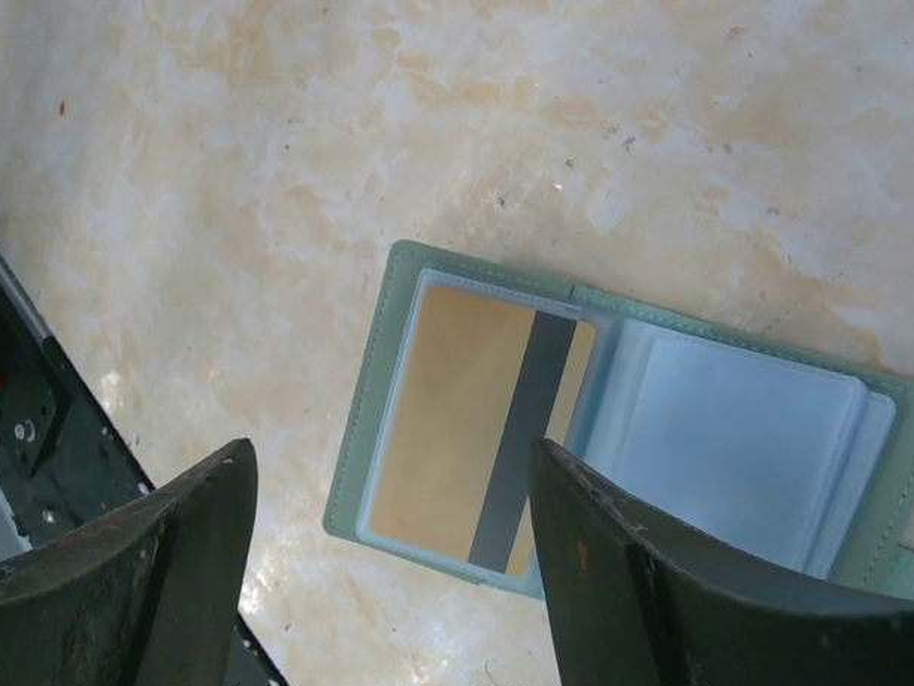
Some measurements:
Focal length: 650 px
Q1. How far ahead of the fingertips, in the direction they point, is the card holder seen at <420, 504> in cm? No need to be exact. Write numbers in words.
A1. two centimetres

